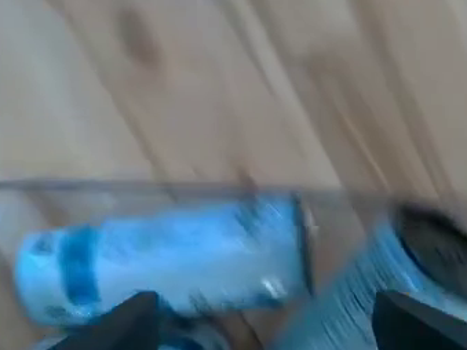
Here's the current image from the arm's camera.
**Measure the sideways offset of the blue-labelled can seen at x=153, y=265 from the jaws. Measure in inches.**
Left 1.9 inches

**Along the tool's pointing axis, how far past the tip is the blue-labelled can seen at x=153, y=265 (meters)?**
0.102 meters

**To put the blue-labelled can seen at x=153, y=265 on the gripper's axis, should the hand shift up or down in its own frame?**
Down

